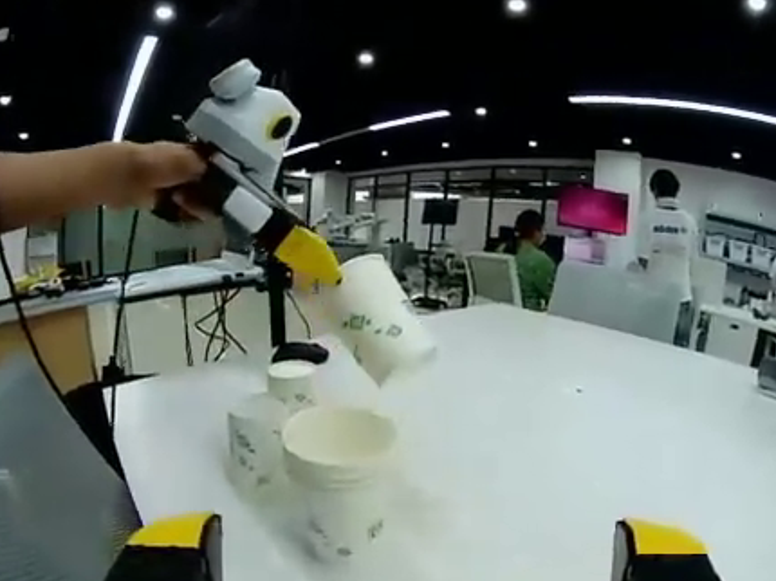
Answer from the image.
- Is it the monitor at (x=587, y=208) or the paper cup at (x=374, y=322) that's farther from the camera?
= monitor
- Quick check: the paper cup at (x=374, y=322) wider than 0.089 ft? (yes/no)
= yes
